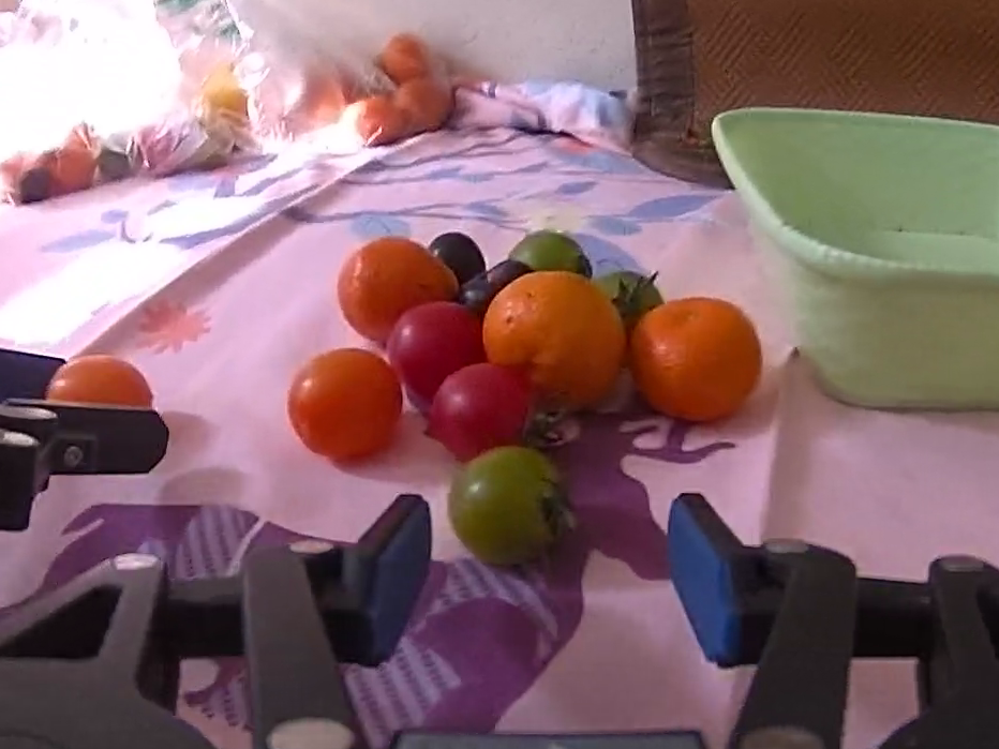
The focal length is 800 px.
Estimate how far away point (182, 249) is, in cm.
34.0
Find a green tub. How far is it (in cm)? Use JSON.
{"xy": [972, 301], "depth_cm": 18.3}
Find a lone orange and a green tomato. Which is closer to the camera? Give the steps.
Lone orange: at (99, 384), depth ≈ 20.9 cm
Green tomato: at (508, 505), depth ≈ 16.7 cm
Compare the depths: 16.7 < 20.9
Closer to the camera: green tomato
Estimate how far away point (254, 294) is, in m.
0.296
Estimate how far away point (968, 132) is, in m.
0.309
